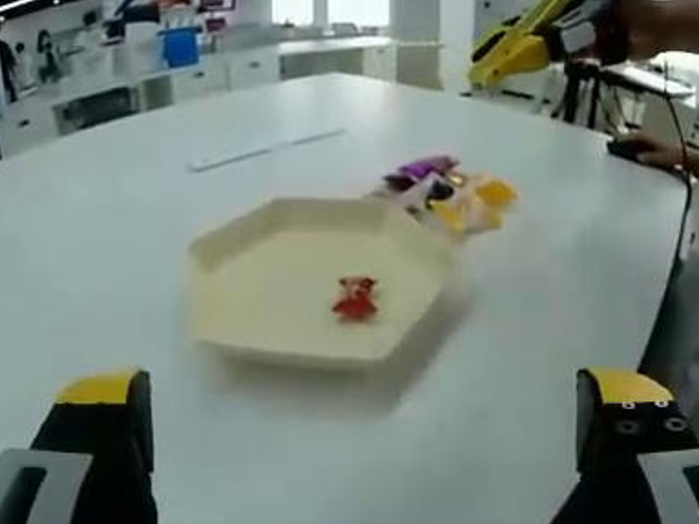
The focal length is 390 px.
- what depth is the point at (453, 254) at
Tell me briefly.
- Maybe 11.8 inches.
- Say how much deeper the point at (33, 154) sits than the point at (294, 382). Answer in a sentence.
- The point at (33, 154) is farther by 18.7 inches.
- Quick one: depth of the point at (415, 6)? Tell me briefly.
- 146.2 inches or so.
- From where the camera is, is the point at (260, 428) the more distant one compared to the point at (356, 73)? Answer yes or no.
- No
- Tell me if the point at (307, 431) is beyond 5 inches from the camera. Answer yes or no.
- Yes
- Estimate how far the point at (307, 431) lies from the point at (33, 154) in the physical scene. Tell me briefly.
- Around 39.3 inches, point to point.
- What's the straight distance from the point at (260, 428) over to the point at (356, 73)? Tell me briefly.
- ~127.7 inches
